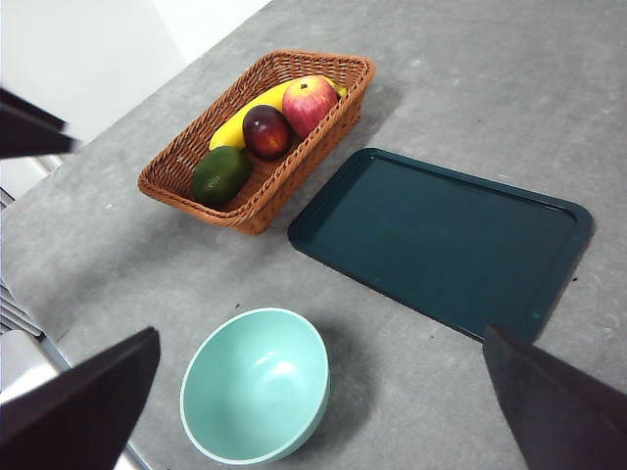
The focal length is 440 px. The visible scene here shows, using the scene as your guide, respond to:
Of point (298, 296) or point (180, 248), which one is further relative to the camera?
point (180, 248)

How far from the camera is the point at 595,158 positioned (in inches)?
17.46

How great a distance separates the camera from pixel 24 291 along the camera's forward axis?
558 mm

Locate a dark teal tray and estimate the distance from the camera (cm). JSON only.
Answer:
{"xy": [441, 240], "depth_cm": 43.0}

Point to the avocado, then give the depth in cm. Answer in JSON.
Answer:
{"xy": [220, 175], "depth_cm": 52.6}

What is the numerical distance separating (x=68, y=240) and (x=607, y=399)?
65.2cm

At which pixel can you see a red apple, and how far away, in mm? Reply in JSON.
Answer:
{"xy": [309, 103], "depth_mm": 524}

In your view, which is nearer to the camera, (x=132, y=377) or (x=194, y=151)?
(x=132, y=377)

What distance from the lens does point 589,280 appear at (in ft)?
1.210

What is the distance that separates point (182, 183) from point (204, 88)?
25.7cm

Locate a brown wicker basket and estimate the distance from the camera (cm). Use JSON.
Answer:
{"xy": [295, 180], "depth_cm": 51.0}

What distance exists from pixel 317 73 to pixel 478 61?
0.216 metres

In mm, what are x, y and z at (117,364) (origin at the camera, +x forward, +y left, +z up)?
(101, 46, -30)

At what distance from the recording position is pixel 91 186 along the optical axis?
66.6 cm

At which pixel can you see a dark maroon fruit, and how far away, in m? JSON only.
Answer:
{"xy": [265, 130], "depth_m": 0.530}

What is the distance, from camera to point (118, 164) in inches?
26.83

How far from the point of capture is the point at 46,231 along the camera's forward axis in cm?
62.5

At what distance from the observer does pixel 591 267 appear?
375 millimetres

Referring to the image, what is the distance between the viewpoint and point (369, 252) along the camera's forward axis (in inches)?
17.53

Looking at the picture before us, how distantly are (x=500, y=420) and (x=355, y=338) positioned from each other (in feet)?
0.428

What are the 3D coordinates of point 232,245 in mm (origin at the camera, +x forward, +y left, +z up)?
(508, 102, -13)

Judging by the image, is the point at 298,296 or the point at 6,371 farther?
the point at 6,371
